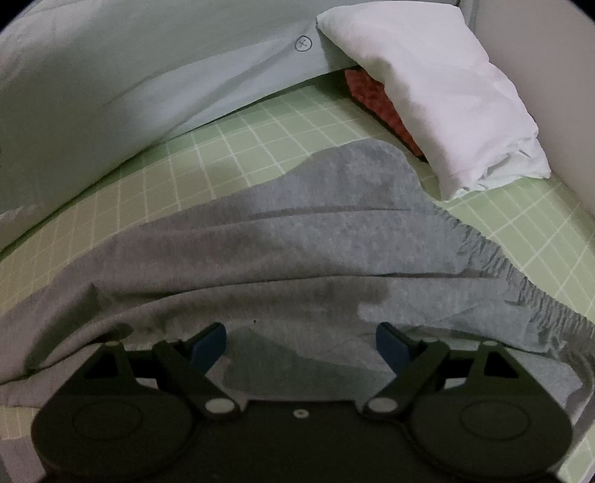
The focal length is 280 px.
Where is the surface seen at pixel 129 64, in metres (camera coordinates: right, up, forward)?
(-0.196, 0.216, 0.212)

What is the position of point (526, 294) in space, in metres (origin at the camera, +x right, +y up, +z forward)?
(0.190, -0.034, 0.177)

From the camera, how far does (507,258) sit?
0.199 m

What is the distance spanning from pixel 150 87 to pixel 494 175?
0.415 metres

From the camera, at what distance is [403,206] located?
0.746ft

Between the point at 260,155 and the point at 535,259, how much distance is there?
328 millimetres

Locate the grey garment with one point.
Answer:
(298, 242)

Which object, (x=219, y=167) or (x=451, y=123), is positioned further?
(x=219, y=167)

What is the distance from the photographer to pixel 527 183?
0.894ft

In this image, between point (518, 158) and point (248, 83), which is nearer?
point (518, 158)

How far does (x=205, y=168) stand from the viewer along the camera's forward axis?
0.302 metres

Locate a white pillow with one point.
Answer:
(439,100)

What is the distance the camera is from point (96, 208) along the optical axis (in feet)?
0.928

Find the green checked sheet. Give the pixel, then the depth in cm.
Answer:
(231,149), 31.9 cm

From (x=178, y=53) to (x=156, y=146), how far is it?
0.144 meters

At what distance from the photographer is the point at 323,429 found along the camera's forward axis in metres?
0.048

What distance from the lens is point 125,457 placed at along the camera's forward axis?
32mm

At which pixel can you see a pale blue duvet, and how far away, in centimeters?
(149, 74), 24.2 centimeters

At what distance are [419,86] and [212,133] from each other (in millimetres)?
270

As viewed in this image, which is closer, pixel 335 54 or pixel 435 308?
pixel 435 308

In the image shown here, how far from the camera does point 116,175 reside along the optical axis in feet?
1.036
